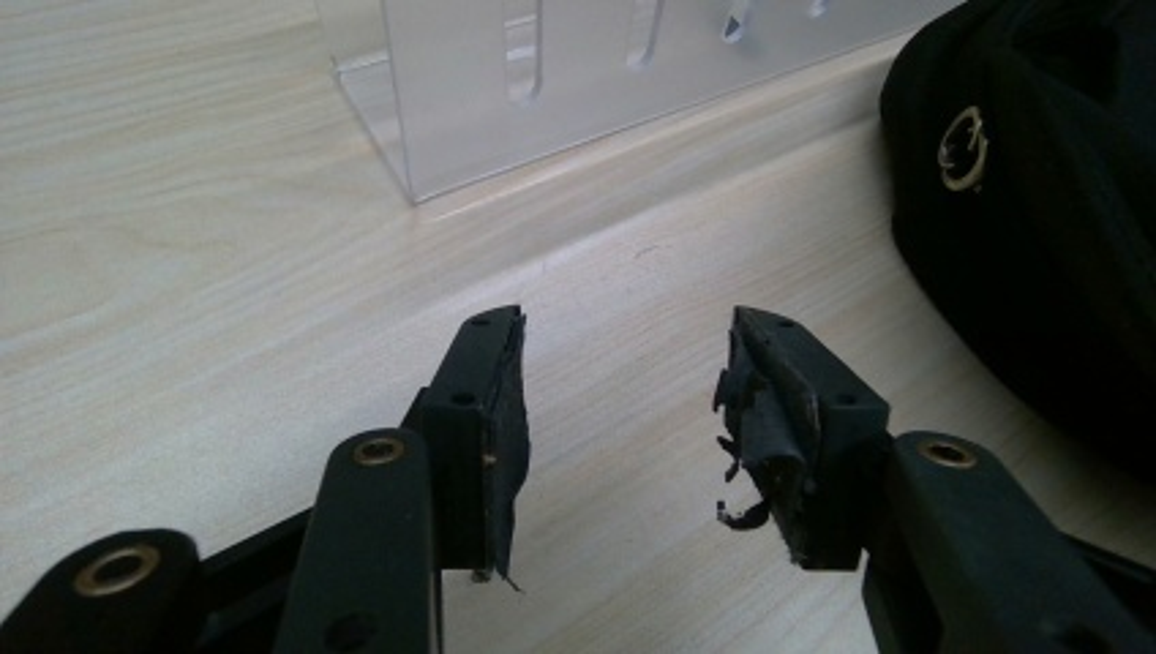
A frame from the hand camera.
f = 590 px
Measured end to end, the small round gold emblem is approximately 1 inch.
